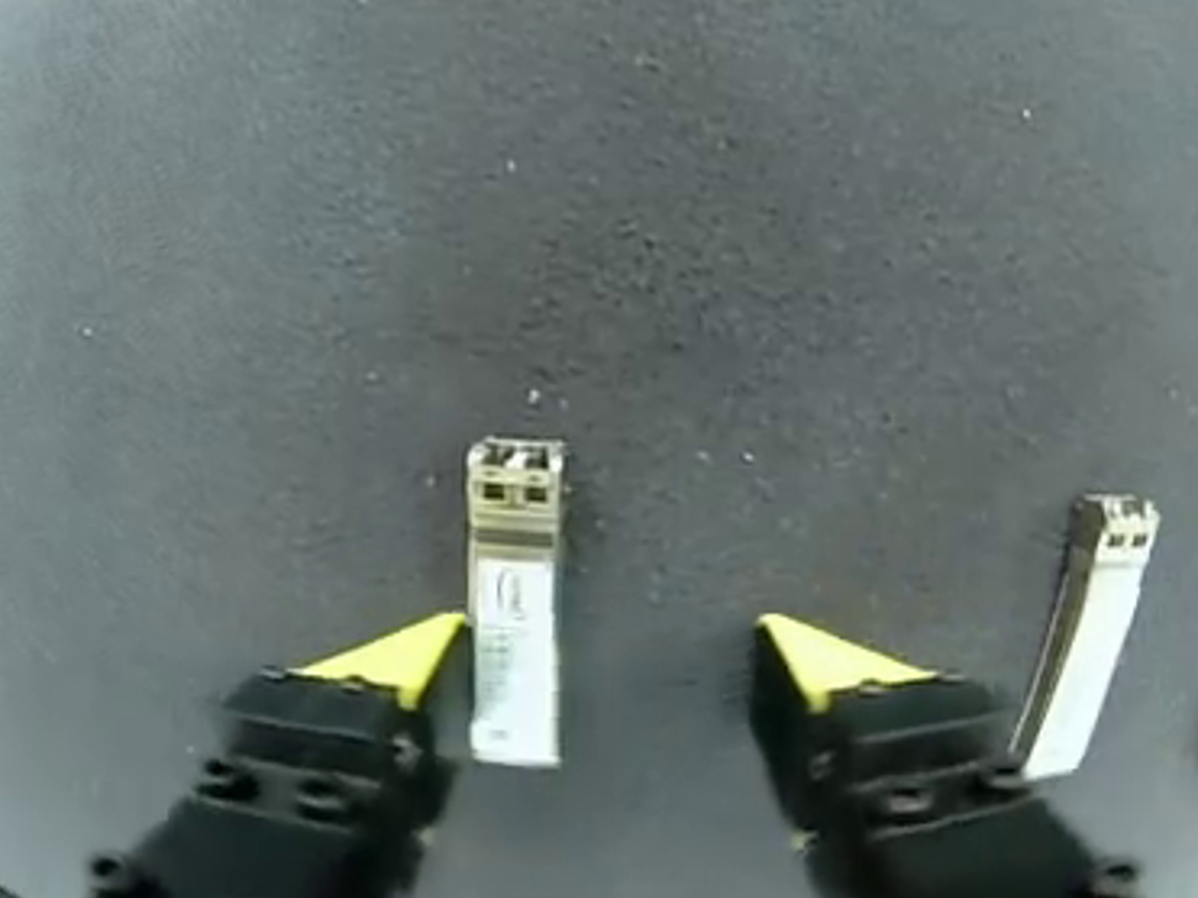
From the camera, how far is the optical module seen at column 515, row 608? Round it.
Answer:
10 cm
